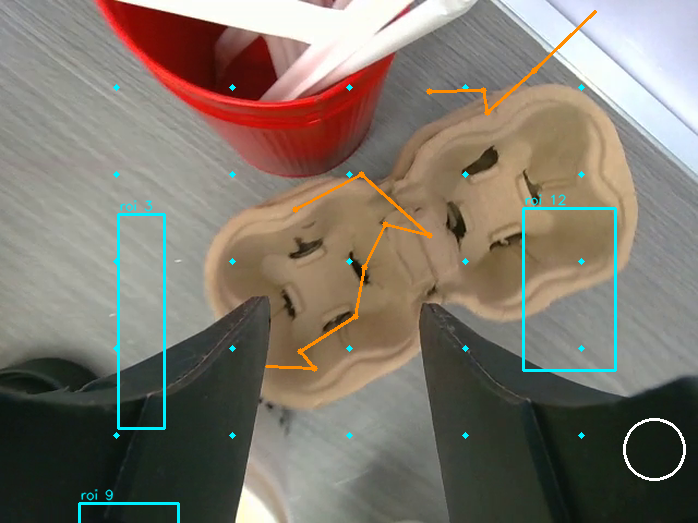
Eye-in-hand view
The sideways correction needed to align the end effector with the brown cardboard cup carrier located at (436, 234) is 1.8 in right.
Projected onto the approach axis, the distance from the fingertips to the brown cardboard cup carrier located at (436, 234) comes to 2.6 in.
